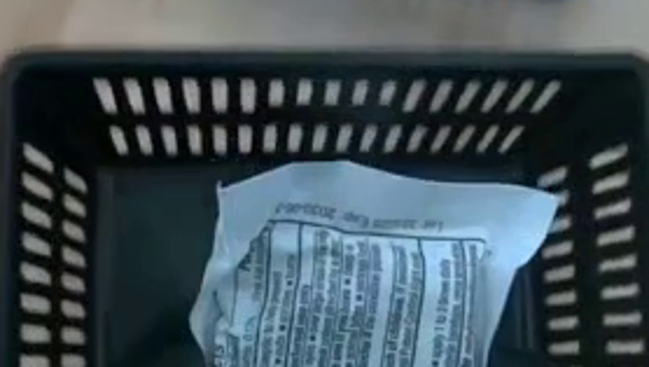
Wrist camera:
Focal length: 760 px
1. Which one is closer up, point x=461, y=87 or point x=225, y=340?
point x=225, y=340
2. Report the depth value at the small white sachet seen at x=351, y=293.
10.2 centimetres
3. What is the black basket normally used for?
Holding or carrying small items
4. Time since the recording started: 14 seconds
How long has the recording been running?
It has been running for 14 seconds.
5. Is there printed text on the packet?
Yes, there is
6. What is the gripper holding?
No gripper can be clearly seen in the photo, so I can't tell whether it's holding anything.
